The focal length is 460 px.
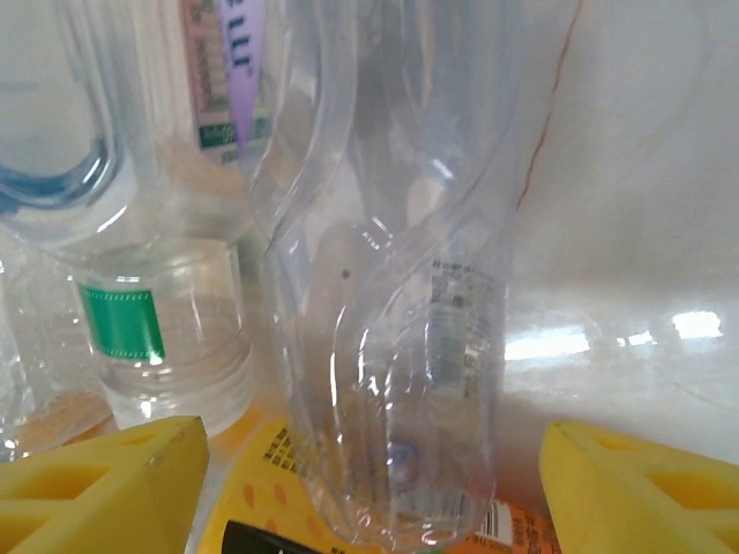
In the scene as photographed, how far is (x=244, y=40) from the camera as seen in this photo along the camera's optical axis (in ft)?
0.39

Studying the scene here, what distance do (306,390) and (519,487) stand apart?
0.256ft

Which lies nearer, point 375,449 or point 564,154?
point 564,154

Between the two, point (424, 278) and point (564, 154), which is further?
point (424, 278)

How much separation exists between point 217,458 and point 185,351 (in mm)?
47

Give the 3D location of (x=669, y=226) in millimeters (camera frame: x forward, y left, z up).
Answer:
(108, -72, 12)

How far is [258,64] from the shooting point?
12.2 cm

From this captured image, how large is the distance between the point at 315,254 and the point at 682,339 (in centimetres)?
10.3

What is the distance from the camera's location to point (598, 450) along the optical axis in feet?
0.25

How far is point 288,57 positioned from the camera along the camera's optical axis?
0.12 meters

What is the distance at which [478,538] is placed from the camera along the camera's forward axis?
15.1 cm

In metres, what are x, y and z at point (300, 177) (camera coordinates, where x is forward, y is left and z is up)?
(0.131, 0.019, 0.029)

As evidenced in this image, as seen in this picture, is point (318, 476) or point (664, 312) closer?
point (664, 312)

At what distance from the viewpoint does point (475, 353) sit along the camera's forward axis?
0.444 ft

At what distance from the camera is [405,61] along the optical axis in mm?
111

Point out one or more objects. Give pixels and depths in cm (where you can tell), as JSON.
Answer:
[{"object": "clear bottle", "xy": [394, 335]}, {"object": "green-labelled bottle", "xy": [127, 323], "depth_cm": 10.6}]

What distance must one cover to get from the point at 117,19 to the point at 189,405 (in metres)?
0.11

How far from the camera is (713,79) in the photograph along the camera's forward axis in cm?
9.5
